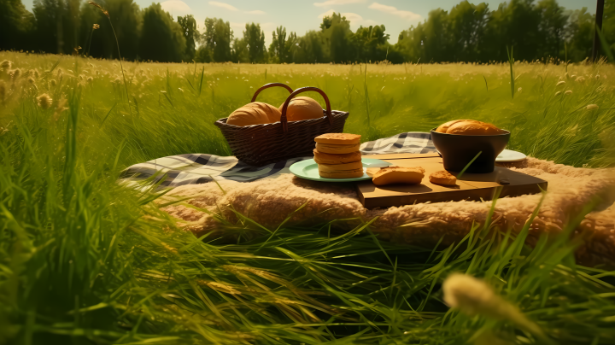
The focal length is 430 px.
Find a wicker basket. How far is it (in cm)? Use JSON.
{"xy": [280, 132], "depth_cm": 144.0}
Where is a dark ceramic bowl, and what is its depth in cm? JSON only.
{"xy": [469, 150], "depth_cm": 96.8}
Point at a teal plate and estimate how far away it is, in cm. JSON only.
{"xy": [313, 175], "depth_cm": 101.0}
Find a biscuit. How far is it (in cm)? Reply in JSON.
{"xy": [398, 175], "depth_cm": 88.9}
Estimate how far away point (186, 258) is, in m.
0.730
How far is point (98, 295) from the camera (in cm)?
53.4
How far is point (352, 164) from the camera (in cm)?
97.7
